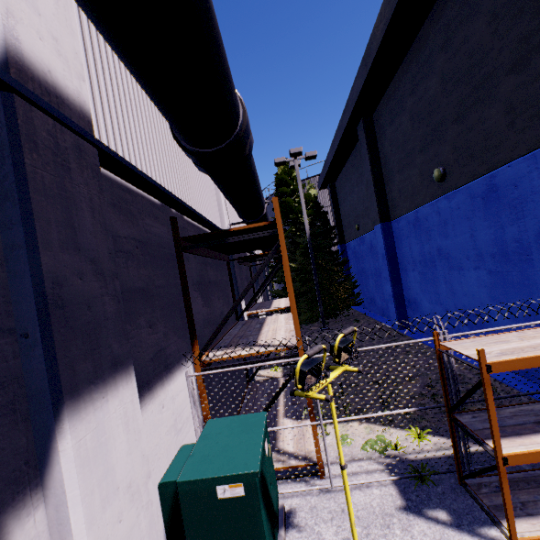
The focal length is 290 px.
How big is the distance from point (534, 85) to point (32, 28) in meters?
7.84

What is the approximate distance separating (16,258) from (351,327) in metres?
3.08

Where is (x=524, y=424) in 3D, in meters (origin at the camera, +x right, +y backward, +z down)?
(3.29, -3.80, 2.00)

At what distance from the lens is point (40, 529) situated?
1.85 metres

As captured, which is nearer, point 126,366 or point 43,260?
point 43,260

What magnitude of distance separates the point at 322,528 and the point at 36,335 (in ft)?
14.2

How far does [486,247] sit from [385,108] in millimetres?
7676

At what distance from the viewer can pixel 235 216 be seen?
1396cm

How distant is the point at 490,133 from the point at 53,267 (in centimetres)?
887

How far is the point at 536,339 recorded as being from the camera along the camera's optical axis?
3837mm

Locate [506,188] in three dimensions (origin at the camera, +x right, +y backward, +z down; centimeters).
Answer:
(535, -675, -184)

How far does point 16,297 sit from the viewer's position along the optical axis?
1.93 metres

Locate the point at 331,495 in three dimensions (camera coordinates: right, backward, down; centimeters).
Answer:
(95, -449, 349)

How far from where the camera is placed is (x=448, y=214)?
9.11 metres

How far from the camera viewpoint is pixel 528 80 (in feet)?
19.1

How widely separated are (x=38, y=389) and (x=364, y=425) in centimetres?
618

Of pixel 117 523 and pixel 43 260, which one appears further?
pixel 117 523

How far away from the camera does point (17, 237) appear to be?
194 cm

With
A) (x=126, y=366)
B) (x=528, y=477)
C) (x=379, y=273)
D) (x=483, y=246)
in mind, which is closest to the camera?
(x=126, y=366)

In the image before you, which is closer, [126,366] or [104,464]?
[104,464]

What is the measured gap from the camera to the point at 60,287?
2.10 metres

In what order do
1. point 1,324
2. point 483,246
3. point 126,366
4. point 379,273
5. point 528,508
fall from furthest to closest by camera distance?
point 379,273 > point 483,246 > point 528,508 > point 126,366 > point 1,324

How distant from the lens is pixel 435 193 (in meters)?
9.63
